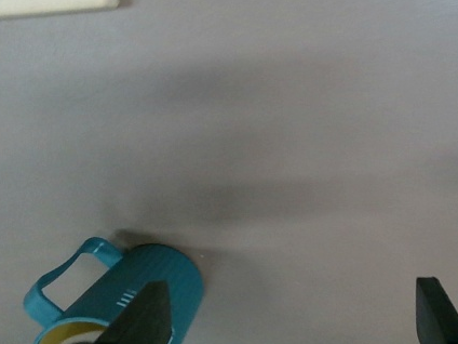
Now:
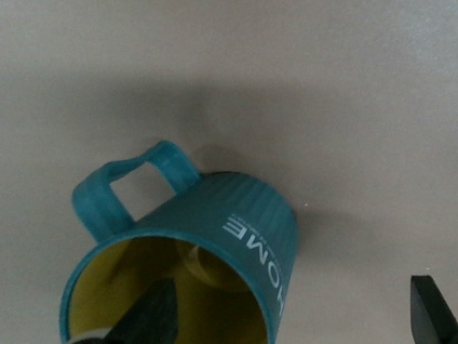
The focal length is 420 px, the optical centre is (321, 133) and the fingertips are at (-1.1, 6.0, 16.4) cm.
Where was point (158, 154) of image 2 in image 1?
[88, 246]
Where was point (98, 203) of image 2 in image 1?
[37, 305]
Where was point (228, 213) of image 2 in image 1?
[125, 289]
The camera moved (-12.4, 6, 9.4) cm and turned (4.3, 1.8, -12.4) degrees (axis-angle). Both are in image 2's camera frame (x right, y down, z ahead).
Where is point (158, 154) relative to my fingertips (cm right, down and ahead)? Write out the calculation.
Match in image 1: (88, 246)
Lens distortion: small
With the camera's turn undone = (88, 246) rotated by (-4.3, -1.8, 12.4) degrees = (43, 226)
Parallax in x = 43 - 158 = -115 px
Pixels from centre = 43 - 321 = -278 px
Depth = (focal length * move right - pixels from centre * move ahead) / parallax = (420 * (-12.4) - (-278) * 9.4) / (-115) = (-5208 - (-2613.2)) / (-115) = -2594.8 / (-115) = 22.6 cm
Right of the camera = (x - centre x) * depth / focal length = (158 - 321) * 22.6 / 420 = -8.8 cm
Down from the camera = (y - centre y) * depth / focal length = (154 - 133) * 22.6 / 420 = 1.1 cm
Offset = (right, down, depth) - fingertips = (-8.8, 1.1, 22.6) - (-1.1, 6.0, 16.4) = (-7.7, -4.9, 6.2) cm
Is that point where the fingertips would close? no
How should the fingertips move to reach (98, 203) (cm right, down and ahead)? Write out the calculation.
Match in image 1: (37, 305)
Lens distortion: small
With the camera's turn undone = (37, 305) rotated by (-4.3, -1.8, 12.4) degrees = (-27, 276)
Parallax in x = -27 - 98 = -125 px
Pixels from centre = -27 - 321 = -348 px
Depth = (focal length * move right - pixels from centre * move ahead) / parallax = (420 * (-12.4) - (-348) * 9.4) / (-125) = (-5208 - (-3271.2)) / (-125) = -1936.8 / (-125) = 15.5 cm
Right of the camera = (x - centre x) * depth / focal length = (98 - 321) * 15.5 / 420 = -8.2 cm
Down from the camera = (y - centre y) * depth / focal length = (203 - 133) * 15.5 / 420 = 2.6 cm
Offset = (right, down, depth) - fingertips = (-8.2, 2.6, 15.5) - (-1.1, 6.0, 16.4) = (-7.1, -3.4, -0.9) cm
Is that point where the fingertips would close? no
